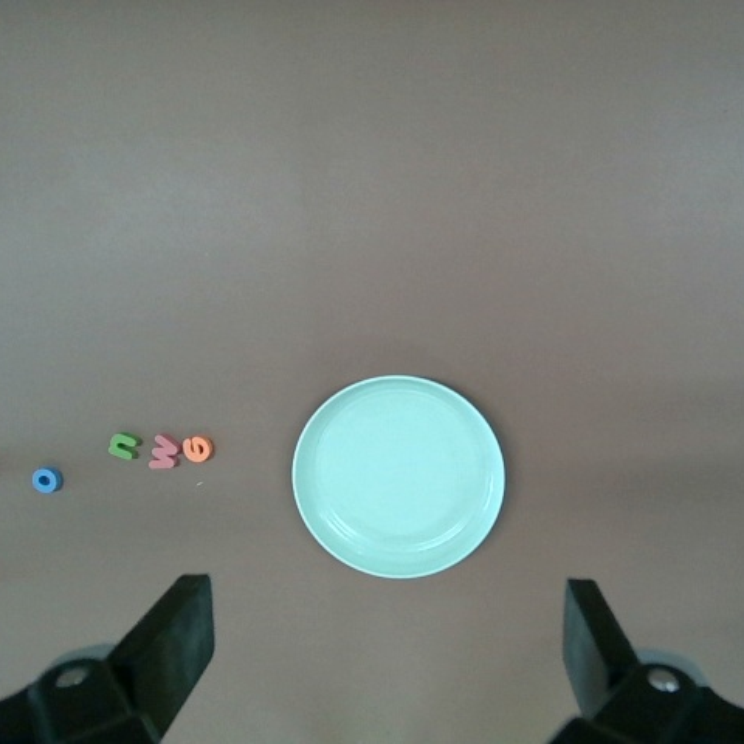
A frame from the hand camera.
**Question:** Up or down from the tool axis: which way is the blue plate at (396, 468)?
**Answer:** down

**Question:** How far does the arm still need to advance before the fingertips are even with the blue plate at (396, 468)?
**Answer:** ~40.9 cm

